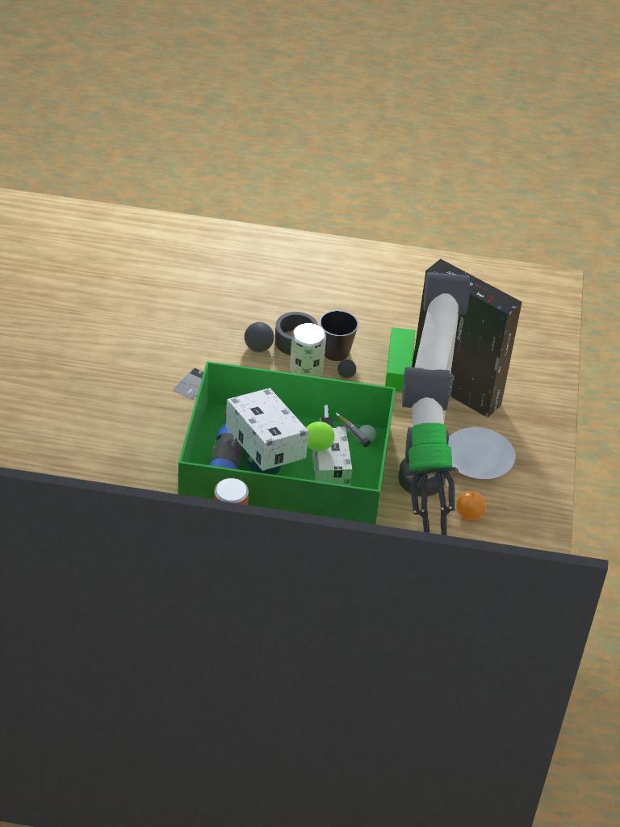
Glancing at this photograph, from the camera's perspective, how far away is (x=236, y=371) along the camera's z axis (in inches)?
131.72

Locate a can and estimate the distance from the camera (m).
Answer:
(307, 350), 3.424 m

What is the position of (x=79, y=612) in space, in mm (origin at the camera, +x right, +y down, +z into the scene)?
(-433, 374, 2990)

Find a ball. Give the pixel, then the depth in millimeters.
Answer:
(346, 368), 3477 millimeters

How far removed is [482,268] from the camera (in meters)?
3.809

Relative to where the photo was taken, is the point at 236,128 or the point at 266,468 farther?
the point at 236,128

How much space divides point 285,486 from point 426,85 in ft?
9.921

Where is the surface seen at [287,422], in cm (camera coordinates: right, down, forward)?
(-4.4, 1.9, 317.7)

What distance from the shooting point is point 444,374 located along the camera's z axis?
2.898 metres

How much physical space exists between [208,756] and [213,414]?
0.712 meters

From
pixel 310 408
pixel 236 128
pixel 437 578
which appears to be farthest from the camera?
pixel 236 128

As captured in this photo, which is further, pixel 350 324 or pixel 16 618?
pixel 350 324

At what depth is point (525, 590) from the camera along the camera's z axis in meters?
2.756

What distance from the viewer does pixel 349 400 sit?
11.011 ft

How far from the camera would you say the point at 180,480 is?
3.165 meters

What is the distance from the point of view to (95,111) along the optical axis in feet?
18.243

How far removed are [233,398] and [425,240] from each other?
2.063 m

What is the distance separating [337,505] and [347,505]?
19 mm

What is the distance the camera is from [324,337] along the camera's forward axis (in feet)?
11.272
